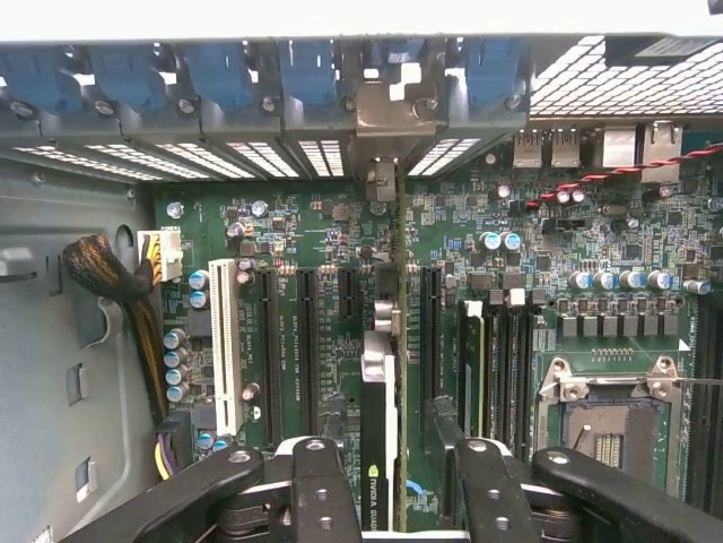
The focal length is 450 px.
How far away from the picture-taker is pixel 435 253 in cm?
22.3

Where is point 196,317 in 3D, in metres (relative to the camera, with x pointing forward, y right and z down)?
(0.220, -0.082, 0.020)

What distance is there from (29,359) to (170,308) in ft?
0.267

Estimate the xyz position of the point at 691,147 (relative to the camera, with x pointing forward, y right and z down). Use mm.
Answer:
(215, 162, -63)

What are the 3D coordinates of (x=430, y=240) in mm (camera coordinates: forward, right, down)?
(223, 35, -18)

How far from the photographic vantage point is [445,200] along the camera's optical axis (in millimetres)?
221

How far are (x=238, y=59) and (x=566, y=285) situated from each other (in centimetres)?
19.1

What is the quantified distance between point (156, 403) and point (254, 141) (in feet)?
0.523

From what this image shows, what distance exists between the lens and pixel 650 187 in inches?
8.61

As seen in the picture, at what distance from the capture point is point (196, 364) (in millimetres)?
227

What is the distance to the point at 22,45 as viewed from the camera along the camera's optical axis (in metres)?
0.072

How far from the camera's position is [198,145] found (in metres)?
0.125

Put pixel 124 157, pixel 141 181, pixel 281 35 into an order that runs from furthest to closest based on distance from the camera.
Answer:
pixel 141 181 → pixel 124 157 → pixel 281 35

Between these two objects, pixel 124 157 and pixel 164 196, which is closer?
pixel 124 157

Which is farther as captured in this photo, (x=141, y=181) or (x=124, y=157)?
(x=141, y=181)

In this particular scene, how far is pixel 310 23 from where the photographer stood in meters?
0.070

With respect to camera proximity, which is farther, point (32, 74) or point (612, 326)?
point (612, 326)

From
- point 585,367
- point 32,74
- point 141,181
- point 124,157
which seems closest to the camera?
point 32,74

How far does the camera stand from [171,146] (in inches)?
5.10

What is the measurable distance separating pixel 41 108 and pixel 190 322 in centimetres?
13.3

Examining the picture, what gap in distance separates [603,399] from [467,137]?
0.580 feet

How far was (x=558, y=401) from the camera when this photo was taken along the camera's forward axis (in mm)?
231

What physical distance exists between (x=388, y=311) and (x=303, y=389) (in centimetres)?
9.0
